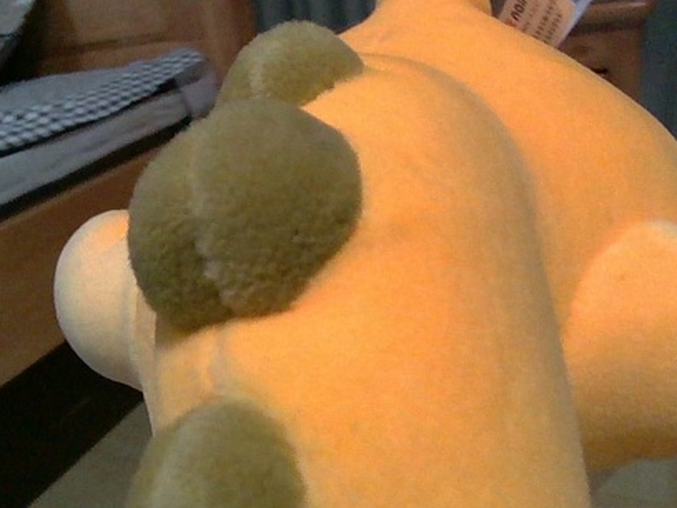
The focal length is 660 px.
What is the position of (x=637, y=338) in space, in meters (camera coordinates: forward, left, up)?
(0.104, -0.046, -0.013)

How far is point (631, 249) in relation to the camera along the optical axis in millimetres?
110

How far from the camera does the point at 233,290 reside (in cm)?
6.0

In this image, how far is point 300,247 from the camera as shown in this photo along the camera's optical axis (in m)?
0.061

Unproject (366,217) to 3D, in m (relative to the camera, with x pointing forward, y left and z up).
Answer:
(0.066, -0.003, 0.004)

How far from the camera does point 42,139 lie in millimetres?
787

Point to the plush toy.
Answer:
[436, 260]

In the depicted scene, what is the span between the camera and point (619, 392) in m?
0.105

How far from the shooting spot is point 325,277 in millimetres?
63

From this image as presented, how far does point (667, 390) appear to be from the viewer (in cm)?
10.3

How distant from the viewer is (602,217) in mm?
111
